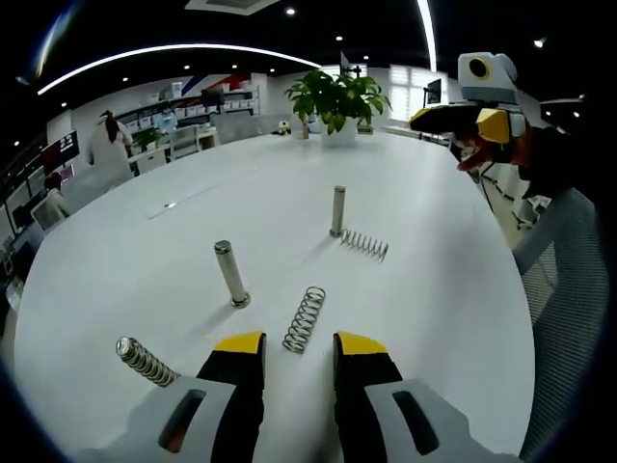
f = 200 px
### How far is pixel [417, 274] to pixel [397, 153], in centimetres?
~69.0 cm

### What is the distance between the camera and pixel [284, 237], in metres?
0.234 m from the camera.

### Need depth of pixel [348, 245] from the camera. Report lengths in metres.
Pixel [348, 245] sits about 0.220 m away.

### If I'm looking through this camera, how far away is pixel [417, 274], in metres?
Close to 0.179 m.

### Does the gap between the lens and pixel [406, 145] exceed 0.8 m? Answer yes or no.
yes

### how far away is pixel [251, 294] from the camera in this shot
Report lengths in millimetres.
166 mm.

